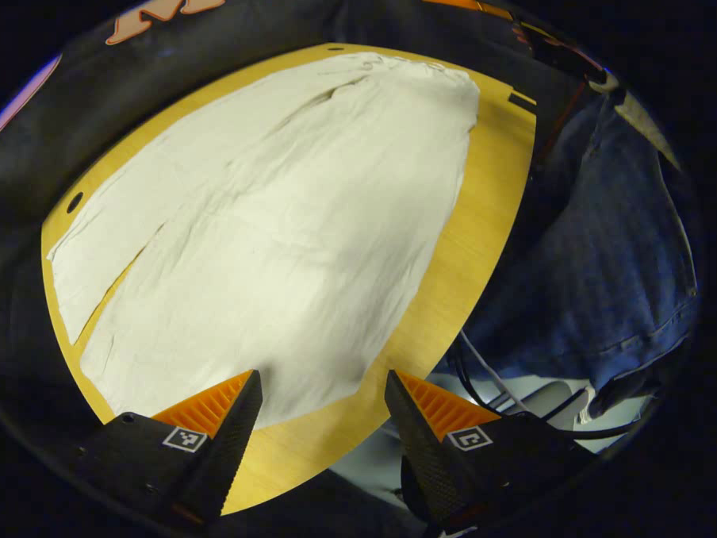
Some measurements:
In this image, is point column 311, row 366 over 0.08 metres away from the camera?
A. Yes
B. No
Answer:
A
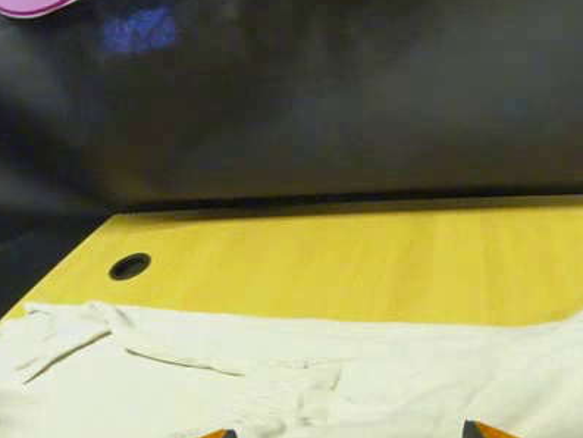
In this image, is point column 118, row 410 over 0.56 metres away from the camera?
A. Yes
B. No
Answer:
B
